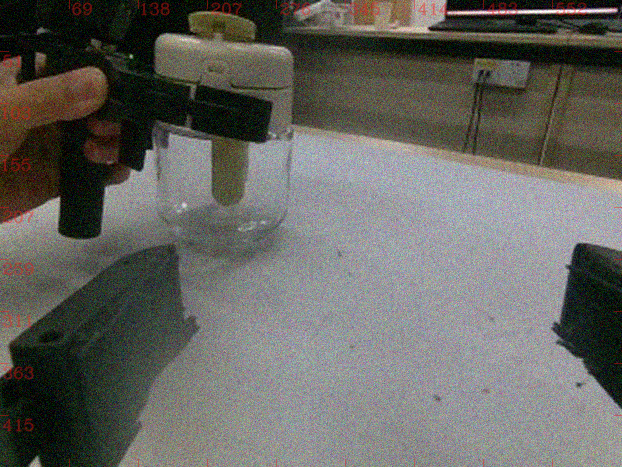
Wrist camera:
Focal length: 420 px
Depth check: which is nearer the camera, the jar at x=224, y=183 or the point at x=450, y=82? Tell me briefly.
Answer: That's the jar at x=224, y=183.
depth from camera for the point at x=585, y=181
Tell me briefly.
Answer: That's 0.428 m.
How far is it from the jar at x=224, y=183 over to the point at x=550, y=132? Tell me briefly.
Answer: I get 1.375 m.
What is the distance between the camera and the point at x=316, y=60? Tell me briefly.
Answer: It's 1.640 m away.
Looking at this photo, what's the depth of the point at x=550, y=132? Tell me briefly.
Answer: 1.311 m from the camera.
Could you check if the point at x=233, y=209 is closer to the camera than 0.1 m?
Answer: nope
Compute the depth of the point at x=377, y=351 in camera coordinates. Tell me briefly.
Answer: Close to 0.200 m.
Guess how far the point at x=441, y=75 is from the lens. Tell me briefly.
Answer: 1.406 m.
